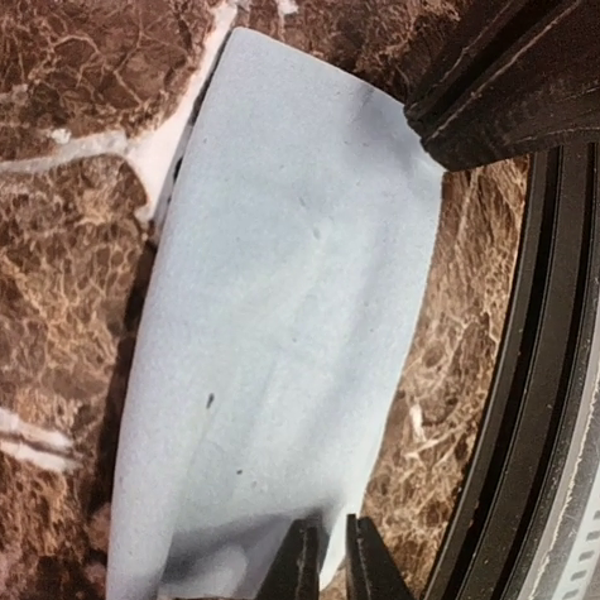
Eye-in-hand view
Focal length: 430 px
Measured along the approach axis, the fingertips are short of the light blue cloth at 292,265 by 3 cm.
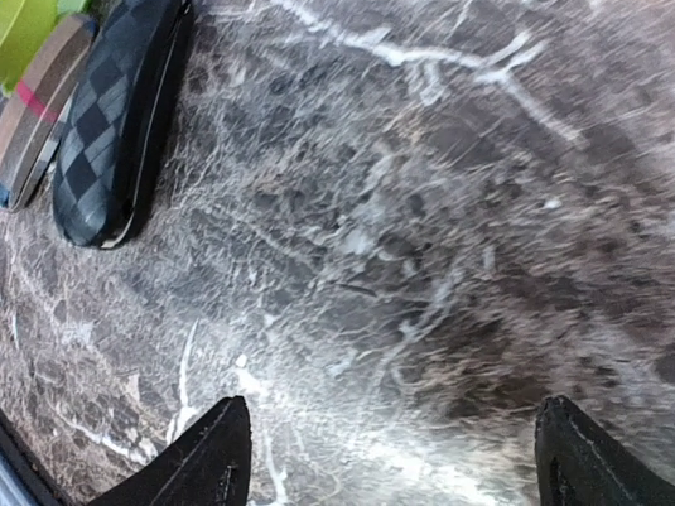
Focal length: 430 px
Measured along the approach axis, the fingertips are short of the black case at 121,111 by 12 cm.
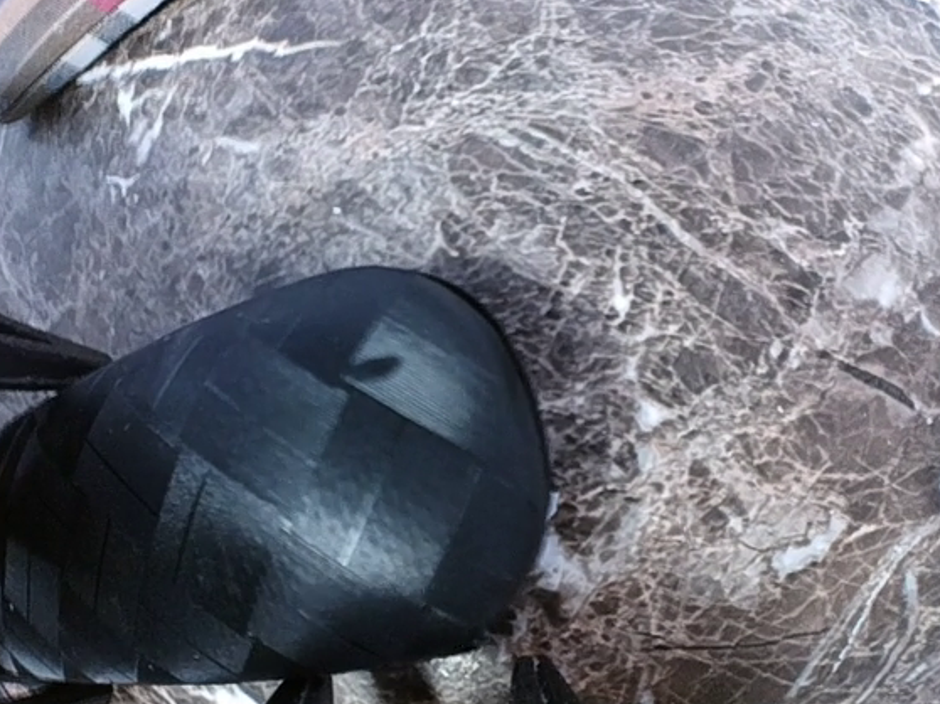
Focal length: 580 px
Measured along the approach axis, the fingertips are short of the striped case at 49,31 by 13 cm.
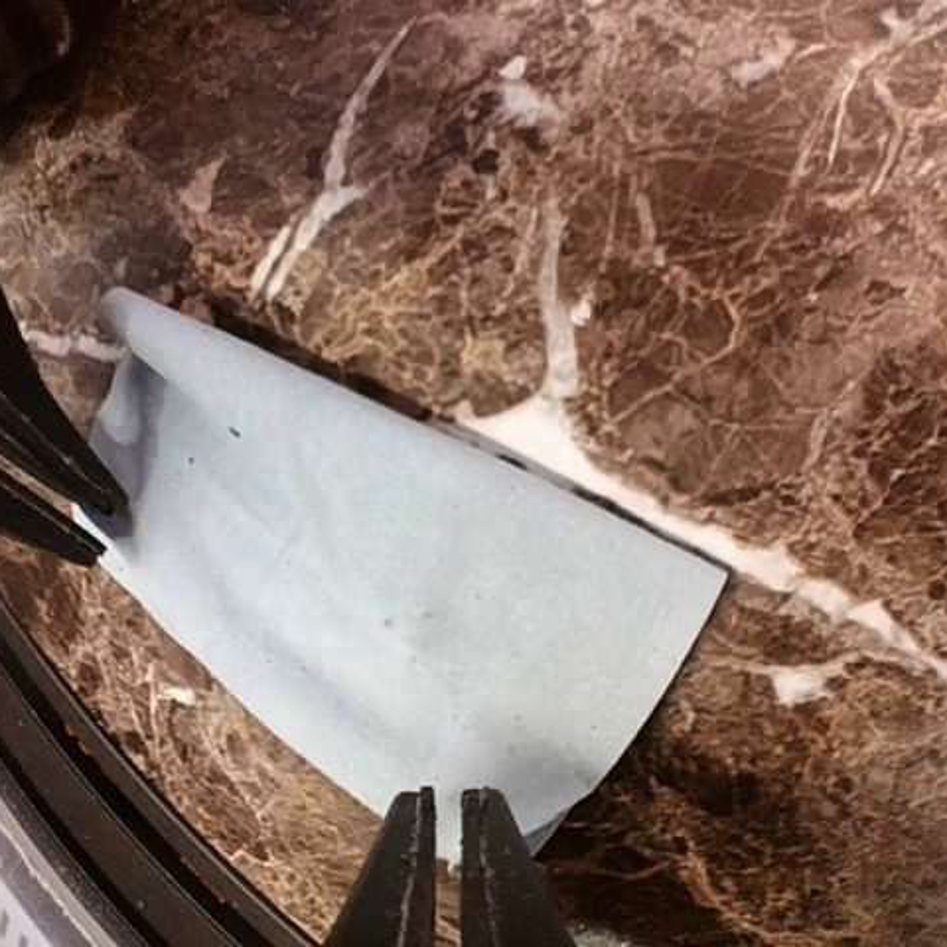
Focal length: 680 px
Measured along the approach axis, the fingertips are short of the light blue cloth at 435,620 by 3 cm.
